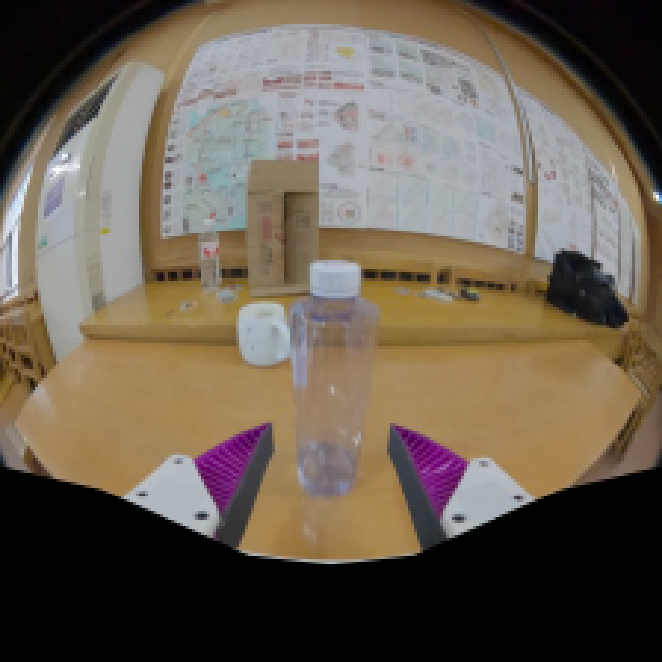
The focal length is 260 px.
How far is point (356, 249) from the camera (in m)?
0.967
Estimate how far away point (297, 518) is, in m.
0.208
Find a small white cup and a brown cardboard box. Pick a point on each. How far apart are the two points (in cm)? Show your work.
Small white cup: pixel (264, 335), depth: about 43.2 cm
Brown cardboard box: pixel (285, 196), depth: about 71.8 cm
Difference in the image plane: about 42.4 cm
Depth difference = 71.8 - 43.2 = 28.6 cm
Distance = sqrt(difference in the image plane^2 + depth difference^2) = sqrt(42.4^2 + 28.6^2) = 51.1 cm
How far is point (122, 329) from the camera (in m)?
0.504
